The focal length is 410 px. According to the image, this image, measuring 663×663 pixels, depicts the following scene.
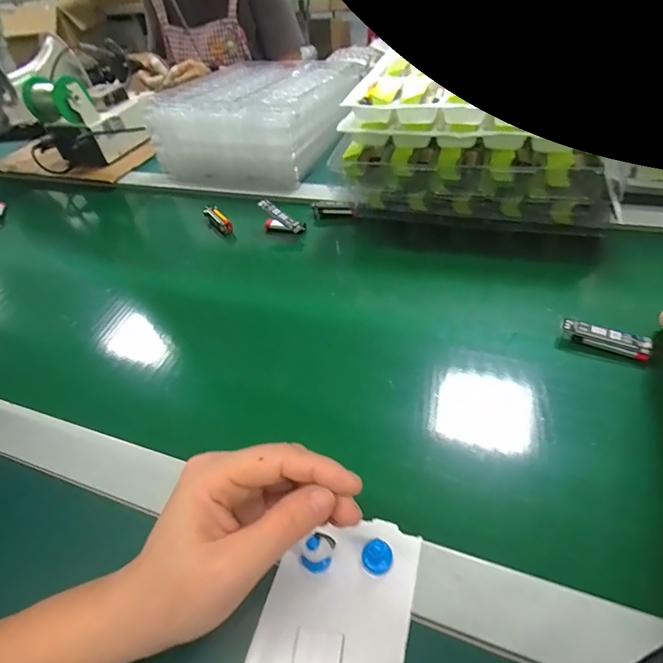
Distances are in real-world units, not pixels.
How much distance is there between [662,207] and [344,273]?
0.40m

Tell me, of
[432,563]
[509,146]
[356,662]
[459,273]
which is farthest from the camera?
[459,273]

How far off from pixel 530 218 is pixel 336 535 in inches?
16.69

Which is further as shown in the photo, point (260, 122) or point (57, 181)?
point (57, 181)

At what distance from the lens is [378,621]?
226 mm

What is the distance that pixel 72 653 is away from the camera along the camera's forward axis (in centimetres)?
17.2

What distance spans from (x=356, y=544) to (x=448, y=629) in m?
0.07

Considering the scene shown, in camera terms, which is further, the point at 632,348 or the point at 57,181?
the point at 57,181

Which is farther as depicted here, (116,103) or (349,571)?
(116,103)

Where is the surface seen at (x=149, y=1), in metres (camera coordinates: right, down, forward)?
(-0.446, -0.807, 0.991)

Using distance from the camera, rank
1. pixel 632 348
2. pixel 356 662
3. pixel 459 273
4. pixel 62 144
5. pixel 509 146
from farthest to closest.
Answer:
pixel 62 144
pixel 459 273
pixel 509 146
pixel 632 348
pixel 356 662

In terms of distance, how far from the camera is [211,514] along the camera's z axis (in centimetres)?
18.1

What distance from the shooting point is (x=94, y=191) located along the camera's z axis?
31.50 inches

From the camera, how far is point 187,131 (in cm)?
60.6

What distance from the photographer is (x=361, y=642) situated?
219mm

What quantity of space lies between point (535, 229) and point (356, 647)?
46.9 centimetres

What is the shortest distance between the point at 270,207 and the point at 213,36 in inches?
30.57

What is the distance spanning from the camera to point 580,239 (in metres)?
0.49

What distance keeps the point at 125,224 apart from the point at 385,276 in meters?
0.54

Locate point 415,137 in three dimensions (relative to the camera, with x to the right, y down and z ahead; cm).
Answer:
(9.5, -22.1, 46.2)

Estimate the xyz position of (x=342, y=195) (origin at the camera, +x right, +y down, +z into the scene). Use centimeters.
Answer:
(1.5, -18.3, 54.7)

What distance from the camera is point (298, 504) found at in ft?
0.61

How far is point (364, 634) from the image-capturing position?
0.22m
